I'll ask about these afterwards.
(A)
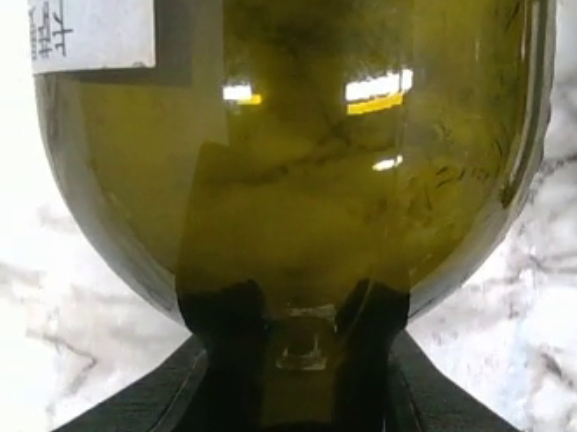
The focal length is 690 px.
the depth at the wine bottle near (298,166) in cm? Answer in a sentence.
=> From where the picture was taken, the wine bottle near (298,166) is about 8 cm away.
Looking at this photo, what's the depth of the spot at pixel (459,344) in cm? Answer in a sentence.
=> Seen from the camera, the spot at pixel (459,344) lies at a depth of 18 cm.
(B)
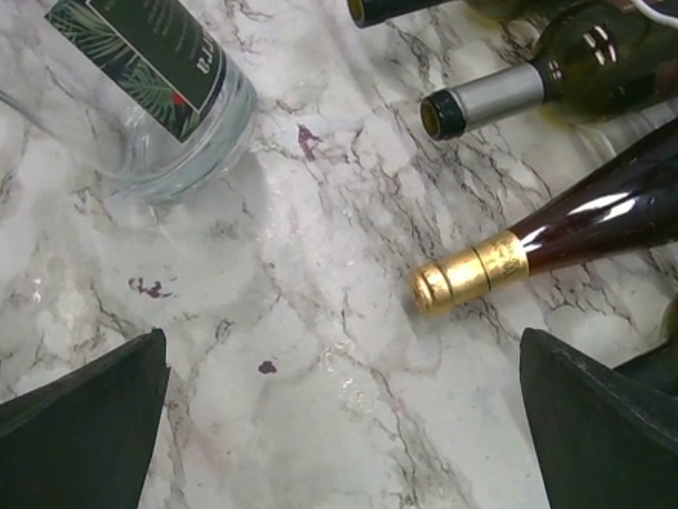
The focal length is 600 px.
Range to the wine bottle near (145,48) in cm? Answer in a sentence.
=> The wine bottle near (145,48) appears at a camera distance of 27 cm.
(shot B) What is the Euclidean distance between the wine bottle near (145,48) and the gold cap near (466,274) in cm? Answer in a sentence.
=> The wine bottle near (145,48) and the gold cap near (466,274) sit about 19 cm from each other.
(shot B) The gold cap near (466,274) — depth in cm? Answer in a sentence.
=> The estimated depth of the gold cap near (466,274) from the camera is 32 cm.
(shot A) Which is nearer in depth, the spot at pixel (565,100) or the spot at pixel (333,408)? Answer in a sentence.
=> From the camera's viewpoint, the closer of the spot at pixel (565,100) and the spot at pixel (333,408) is the spot at pixel (333,408).
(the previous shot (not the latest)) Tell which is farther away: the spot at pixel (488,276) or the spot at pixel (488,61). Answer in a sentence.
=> Of the spot at pixel (488,276) and the spot at pixel (488,61), the one sitting further away is the spot at pixel (488,276).
